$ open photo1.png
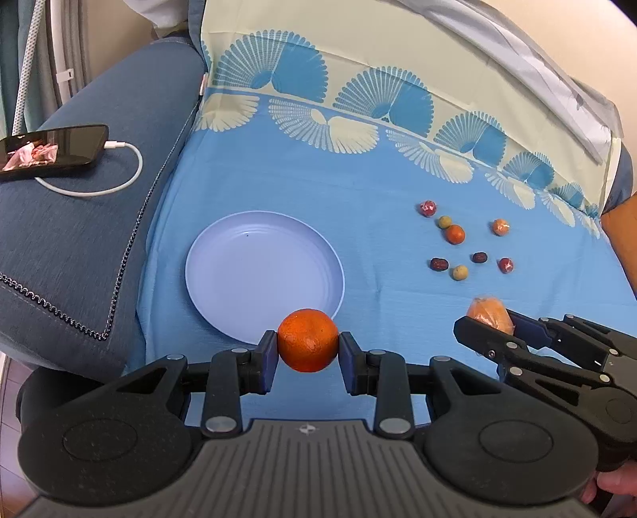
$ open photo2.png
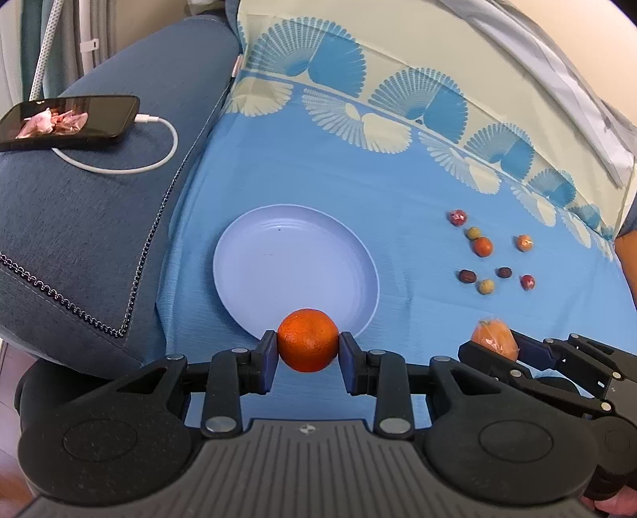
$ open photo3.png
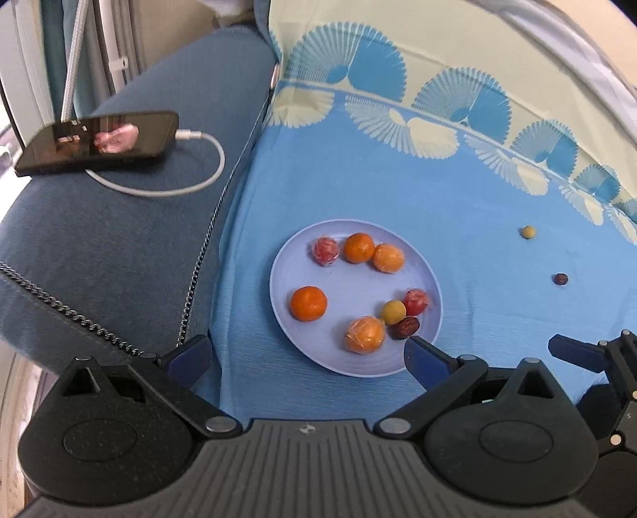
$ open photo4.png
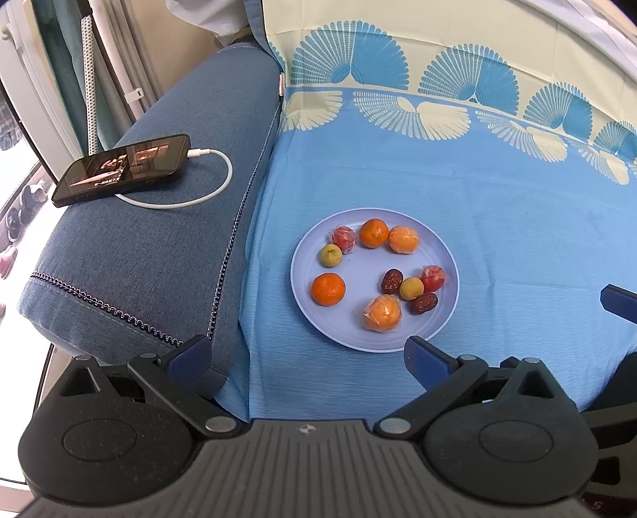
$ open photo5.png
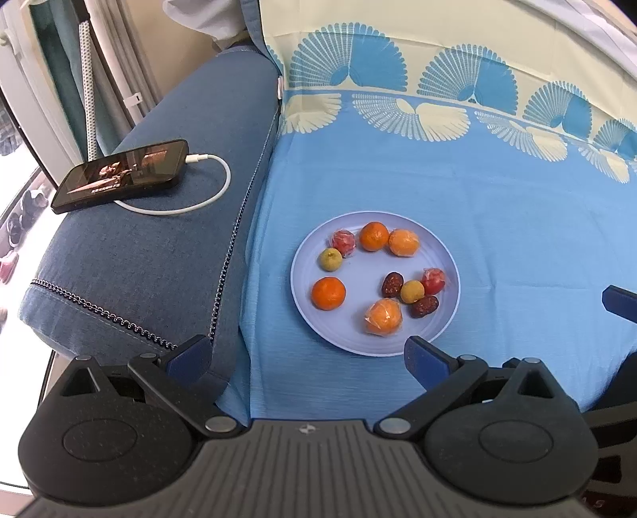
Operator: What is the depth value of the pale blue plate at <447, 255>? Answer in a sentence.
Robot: The camera depth at the pale blue plate at <447, 255> is 0.337m.
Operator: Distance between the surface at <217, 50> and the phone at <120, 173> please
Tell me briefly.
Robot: Straight-line distance, the surface at <217, 50> to the phone at <120, 173>: 0.560m.
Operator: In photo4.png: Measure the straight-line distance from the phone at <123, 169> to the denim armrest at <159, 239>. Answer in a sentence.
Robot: In the real scene, the phone at <123, 169> and the denim armrest at <159, 239> are separated by 0.093m, point to point.
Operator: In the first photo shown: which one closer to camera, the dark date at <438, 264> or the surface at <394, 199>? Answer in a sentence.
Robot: Looking at the dark date at <438, 264> and the surface at <394, 199>, what sits nearer the lens is the dark date at <438, 264>.
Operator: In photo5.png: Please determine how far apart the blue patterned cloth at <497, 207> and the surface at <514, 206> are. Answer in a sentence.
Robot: Taking depth into account, the blue patterned cloth at <497, 207> and the surface at <514, 206> are 0.039m apart.
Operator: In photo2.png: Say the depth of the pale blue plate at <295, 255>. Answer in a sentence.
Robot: The distance between the lens and the pale blue plate at <295, 255> is 0.374m.
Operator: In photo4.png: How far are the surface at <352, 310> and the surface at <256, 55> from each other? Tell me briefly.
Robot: Straight-line distance, the surface at <352, 310> to the surface at <256, 55>: 0.547m.
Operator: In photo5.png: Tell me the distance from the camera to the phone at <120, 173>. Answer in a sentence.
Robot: The estimated depth of the phone at <120, 173> from the camera is 0.246m.
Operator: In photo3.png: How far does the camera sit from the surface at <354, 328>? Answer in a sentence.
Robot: The distance from the camera to the surface at <354, 328> is 0.278m.
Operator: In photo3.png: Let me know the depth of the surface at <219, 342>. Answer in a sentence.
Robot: The depth of the surface at <219, 342> is 0.264m.
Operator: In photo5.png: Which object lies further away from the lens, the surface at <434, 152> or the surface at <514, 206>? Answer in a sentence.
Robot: Looking at the surface at <434, 152> and the surface at <514, 206>, the one further back is the surface at <434, 152>.
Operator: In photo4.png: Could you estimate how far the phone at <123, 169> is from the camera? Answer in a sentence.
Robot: The camera sees the phone at <123, 169> at a depth of 0.244m.
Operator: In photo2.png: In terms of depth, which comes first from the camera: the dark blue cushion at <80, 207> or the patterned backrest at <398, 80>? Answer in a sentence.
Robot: Looking at the dark blue cushion at <80, 207> and the patterned backrest at <398, 80>, what sits nearer the lens is the dark blue cushion.
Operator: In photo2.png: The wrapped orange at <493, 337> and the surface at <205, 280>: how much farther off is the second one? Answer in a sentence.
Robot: The difference in camera distance, the surface at <205, 280> minus the wrapped orange at <493, 337>, is 0.153m.
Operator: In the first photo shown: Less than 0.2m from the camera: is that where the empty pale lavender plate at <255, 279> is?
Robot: No
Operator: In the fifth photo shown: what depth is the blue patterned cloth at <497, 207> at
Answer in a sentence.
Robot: The camera depth at the blue patterned cloth at <497, 207> is 0.408m.
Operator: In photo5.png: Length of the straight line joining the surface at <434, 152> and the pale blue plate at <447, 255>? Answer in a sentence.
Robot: Between the surface at <434, 152> and the pale blue plate at <447, 255>, the distance is 0.265m.
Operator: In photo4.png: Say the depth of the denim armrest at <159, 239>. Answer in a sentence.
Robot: Along the camera's viewing axis, the denim armrest at <159, 239> is 0.236m out.
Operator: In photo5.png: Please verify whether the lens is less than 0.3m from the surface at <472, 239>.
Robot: No
